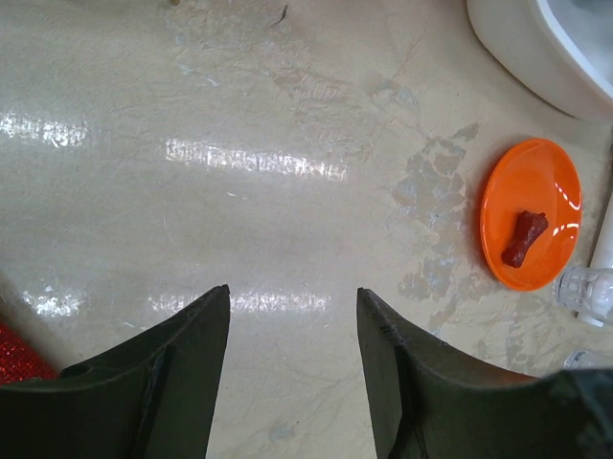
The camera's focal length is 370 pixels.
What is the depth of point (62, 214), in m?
0.214
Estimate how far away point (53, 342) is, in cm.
21.8
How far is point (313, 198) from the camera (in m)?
0.282
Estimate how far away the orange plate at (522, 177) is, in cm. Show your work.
Physical size: about 14.9 cm
Edge pixels: (530, 140), (530, 289)
Apparent size = 289 - 140 = 149 px
Depth = focal length * physical size / apparent size = 370 * 14.9 / 149 = 37.0 cm
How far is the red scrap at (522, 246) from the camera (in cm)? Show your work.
Physical size: about 5.7 cm
Edge pixels: (514, 267), (535, 213)
Apparent size = sqrt((535 - 514)^2 + (267 - 213)^2) = 58 px
Depth = focal length * physical size / apparent size = 370 * 5.7 / 58 = 36.4 cm
